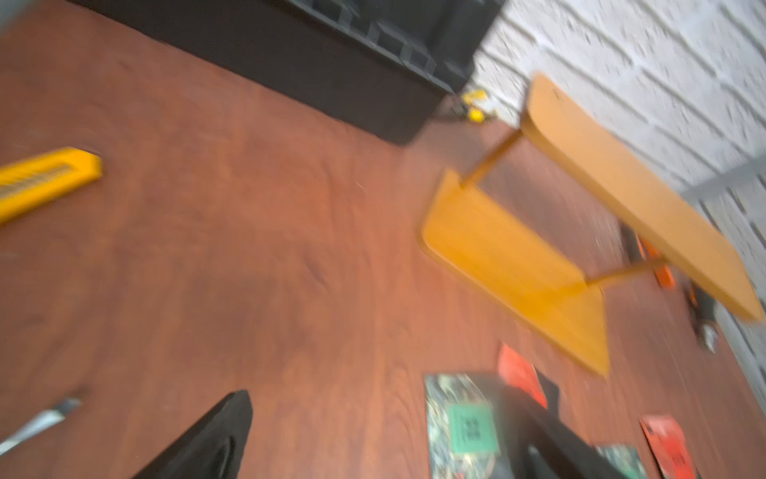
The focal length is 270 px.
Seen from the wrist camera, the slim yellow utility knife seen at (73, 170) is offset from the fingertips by 21.7 cm to the left.
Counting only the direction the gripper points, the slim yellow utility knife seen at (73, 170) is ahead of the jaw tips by 13.2 cm.
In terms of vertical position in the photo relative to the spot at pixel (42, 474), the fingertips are further up.
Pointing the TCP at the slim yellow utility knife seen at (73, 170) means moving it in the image up.
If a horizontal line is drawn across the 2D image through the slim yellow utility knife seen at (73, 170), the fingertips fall below it.
